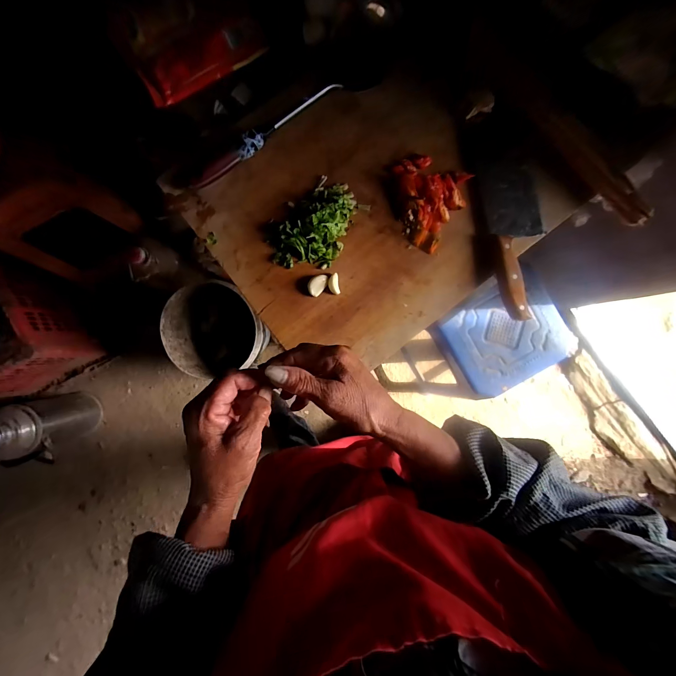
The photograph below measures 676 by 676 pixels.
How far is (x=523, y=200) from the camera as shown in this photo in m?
0.46

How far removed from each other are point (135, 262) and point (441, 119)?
2.816 feet

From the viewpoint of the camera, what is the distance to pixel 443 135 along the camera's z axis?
0.46 meters

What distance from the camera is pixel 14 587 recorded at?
1.14 m

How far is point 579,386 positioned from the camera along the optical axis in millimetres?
1279

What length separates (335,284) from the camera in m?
0.44

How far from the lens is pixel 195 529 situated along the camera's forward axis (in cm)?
25.2

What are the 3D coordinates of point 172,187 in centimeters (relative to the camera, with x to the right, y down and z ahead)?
(-23.1, -21.1, 44.6)

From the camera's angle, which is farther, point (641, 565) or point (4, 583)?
point (4, 583)

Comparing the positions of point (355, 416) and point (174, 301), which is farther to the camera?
point (174, 301)

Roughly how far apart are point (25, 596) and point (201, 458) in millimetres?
1608

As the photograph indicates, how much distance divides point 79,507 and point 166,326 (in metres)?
0.86

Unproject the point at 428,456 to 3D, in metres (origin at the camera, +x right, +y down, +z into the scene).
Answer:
(0.081, 0.105, 0.283)

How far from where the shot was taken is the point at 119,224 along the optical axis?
0.96 metres

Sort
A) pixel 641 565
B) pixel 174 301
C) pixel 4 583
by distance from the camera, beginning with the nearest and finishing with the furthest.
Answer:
pixel 641 565 < pixel 174 301 < pixel 4 583

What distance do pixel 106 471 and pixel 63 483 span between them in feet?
0.47

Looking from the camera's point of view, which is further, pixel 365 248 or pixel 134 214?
pixel 134 214

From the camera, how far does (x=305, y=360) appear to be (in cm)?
28.7

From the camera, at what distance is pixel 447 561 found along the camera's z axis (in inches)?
8.53

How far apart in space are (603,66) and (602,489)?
151.6cm

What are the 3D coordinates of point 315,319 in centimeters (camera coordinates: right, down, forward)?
(-3.1, -2.6, 44.2)

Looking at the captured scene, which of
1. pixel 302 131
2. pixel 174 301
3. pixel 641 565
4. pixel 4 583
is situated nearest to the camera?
pixel 641 565

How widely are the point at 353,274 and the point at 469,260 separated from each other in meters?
0.17
